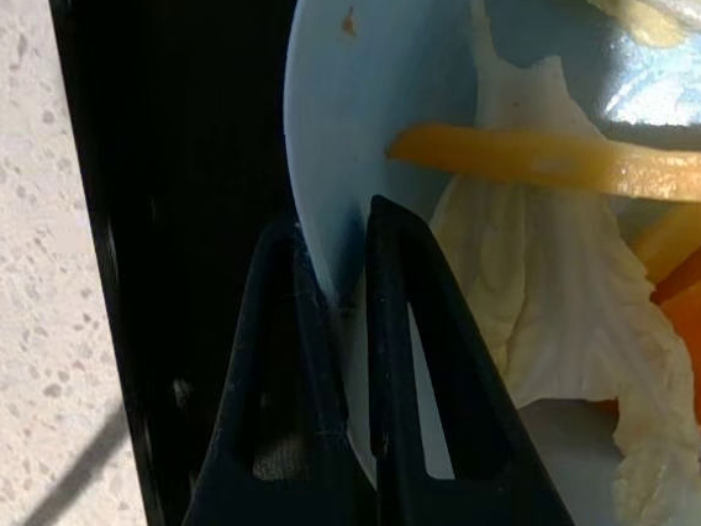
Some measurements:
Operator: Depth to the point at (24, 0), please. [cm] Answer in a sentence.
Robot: Relative to the camera, the point at (24, 0) sits at a depth of 16.4 cm.
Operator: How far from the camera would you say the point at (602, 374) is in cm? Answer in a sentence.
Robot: The camera sees the point at (602, 374) at a depth of 12.5 cm.
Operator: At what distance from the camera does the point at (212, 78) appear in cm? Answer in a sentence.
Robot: The point at (212, 78) sits 15.6 cm from the camera.
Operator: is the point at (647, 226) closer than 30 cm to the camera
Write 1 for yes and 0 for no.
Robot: 1
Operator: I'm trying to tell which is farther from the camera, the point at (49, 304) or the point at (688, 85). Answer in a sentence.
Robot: Depth comparison of the point at (49, 304) and the point at (688, 85): the farther is the point at (49, 304).
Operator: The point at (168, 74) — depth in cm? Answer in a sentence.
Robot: The distance from the camera to the point at (168, 74) comes out to 15.8 cm.
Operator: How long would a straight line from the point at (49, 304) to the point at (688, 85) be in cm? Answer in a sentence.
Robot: As the crow flies, the point at (49, 304) to the point at (688, 85) is 14.2 cm.
